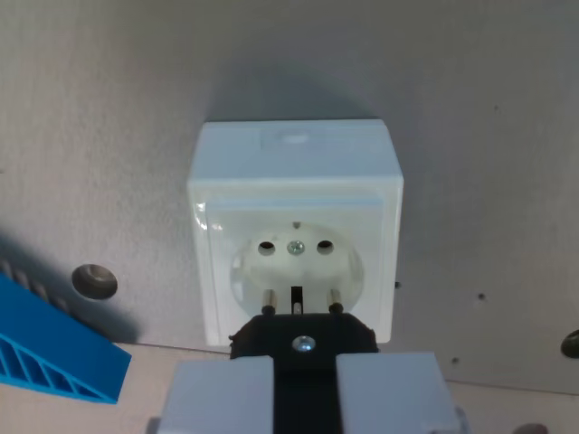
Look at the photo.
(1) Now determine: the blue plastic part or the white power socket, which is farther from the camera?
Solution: The blue plastic part.
